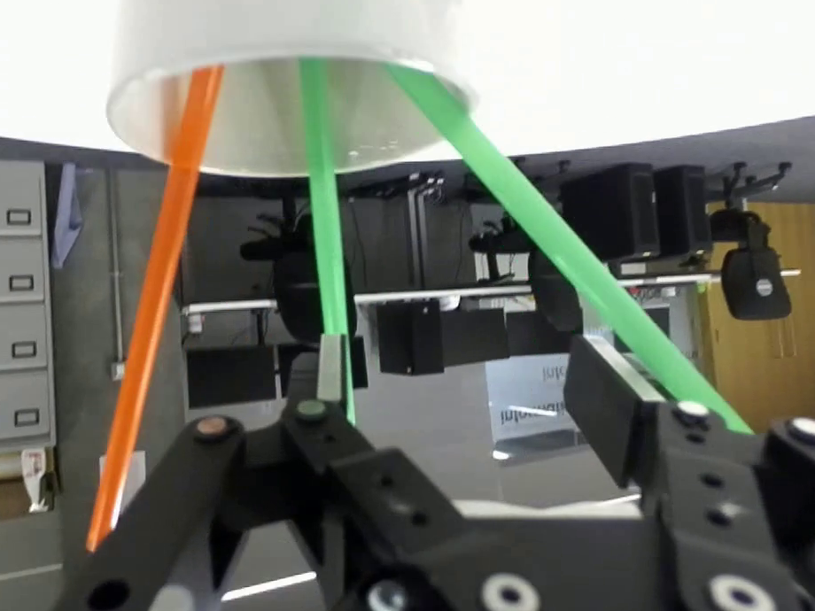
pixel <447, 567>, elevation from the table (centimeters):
19.0
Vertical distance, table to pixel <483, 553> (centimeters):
19.0
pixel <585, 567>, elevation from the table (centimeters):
19.3
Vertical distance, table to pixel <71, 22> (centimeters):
0.0
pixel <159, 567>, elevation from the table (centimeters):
19.1
